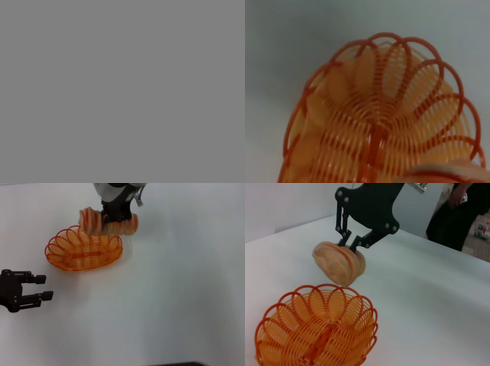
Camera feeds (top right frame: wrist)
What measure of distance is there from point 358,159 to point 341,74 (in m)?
0.059

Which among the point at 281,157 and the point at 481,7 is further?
the point at 481,7

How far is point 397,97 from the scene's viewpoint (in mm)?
300

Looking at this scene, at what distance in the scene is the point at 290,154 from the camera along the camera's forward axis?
0.240 meters

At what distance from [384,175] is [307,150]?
0.058 m

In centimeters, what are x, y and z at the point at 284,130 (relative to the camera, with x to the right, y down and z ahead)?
(-5.9, 2.7, 28.5)

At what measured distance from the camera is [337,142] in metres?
0.275

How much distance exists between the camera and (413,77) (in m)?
0.300

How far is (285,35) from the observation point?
1.002ft

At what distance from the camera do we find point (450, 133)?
29.3 cm

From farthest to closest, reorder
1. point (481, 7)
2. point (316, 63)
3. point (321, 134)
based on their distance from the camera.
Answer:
point (481, 7)
point (316, 63)
point (321, 134)

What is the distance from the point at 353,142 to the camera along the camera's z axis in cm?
28.0

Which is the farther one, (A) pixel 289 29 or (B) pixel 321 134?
(A) pixel 289 29

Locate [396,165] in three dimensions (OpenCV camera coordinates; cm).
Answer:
(2.0, 5.3, 28.7)

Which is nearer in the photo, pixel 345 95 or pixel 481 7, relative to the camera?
pixel 345 95

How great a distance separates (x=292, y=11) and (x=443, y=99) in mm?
132

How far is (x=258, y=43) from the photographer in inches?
11.67

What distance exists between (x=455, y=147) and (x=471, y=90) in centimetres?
7.6

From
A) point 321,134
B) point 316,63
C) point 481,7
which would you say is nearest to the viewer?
point 321,134

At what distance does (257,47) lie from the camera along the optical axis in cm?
29.5

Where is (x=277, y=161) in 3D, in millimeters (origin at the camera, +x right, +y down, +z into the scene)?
(-62, 48, 277)

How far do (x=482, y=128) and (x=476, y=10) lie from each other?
0.357 ft

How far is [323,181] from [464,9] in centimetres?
20.4
